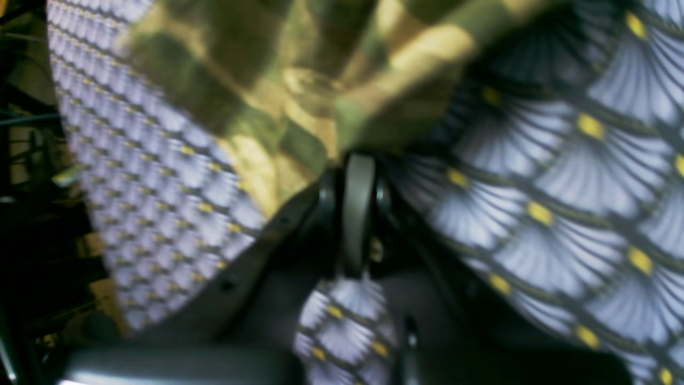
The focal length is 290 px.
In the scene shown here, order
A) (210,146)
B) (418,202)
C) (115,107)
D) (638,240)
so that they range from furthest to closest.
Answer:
(115,107), (210,146), (418,202), (638,240)

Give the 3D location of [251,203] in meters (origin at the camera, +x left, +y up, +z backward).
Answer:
(0.063, -0.005, -0.189)

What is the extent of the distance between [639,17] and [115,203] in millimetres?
413

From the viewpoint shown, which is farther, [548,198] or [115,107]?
[115,107]

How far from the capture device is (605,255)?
0.09 metres

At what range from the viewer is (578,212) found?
0.10 metres

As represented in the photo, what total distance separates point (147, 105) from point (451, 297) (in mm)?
294

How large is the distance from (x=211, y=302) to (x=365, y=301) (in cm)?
10.7

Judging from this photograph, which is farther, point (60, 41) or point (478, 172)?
point (60, 41)

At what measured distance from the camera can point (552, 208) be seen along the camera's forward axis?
10.0 cm

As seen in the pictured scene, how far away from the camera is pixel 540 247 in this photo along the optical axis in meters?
0.10

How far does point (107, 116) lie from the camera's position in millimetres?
304

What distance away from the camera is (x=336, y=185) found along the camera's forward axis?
0.10 meters

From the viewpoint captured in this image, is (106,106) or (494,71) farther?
(106,106)

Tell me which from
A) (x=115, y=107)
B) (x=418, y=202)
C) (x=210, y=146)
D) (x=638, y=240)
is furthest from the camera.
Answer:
(x=115, y=107)

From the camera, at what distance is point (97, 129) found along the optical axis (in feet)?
1.05

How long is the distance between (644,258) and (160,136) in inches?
12.08

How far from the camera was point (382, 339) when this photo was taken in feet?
0.49

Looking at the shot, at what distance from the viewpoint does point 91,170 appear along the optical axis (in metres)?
0.34

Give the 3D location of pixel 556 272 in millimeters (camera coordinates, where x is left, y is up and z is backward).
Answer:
(-74, -27, -101)

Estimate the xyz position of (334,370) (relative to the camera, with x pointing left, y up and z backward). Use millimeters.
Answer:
(8, -102, -168)

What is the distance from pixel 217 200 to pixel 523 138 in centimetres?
19.2
